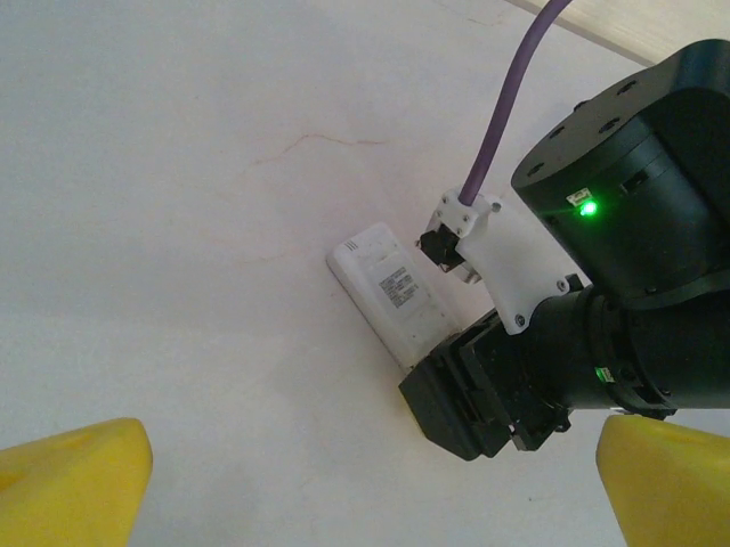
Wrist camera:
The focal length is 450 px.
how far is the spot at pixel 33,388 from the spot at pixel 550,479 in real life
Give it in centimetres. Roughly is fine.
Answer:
Approximately 33 centimetres
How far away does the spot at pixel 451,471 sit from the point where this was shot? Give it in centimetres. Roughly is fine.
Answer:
Approximately 29 centimetres
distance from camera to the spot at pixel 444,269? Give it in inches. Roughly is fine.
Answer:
Approximately 10 inches
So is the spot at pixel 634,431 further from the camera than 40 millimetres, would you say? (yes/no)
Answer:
Yes
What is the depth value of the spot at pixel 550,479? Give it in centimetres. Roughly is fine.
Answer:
Approximately 32 centimetres
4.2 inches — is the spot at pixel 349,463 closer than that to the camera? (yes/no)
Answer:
No
